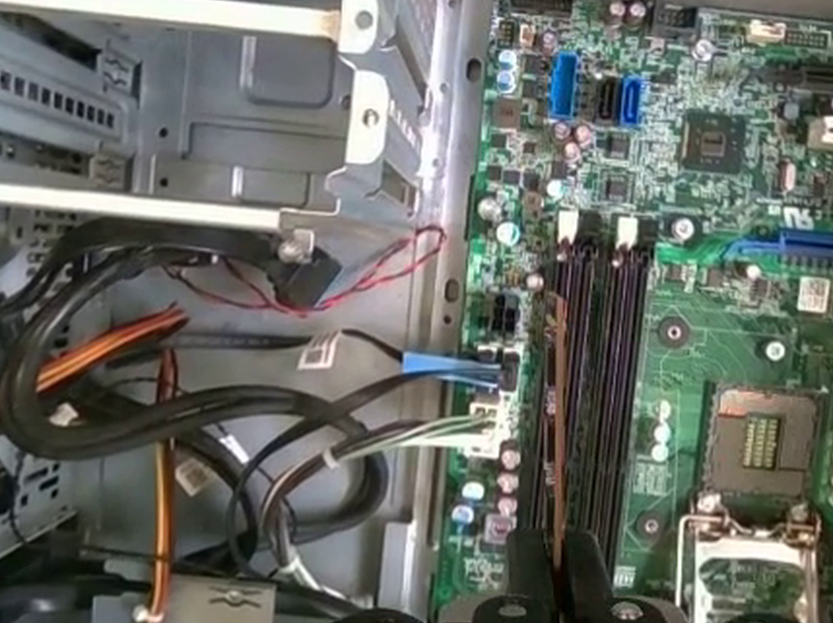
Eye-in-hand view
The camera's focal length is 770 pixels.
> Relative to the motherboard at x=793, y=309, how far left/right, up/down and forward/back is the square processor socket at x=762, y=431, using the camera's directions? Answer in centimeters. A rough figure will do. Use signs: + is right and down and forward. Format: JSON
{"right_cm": -1, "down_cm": 5, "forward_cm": 0}
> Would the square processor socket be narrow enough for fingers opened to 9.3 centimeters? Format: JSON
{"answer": true}
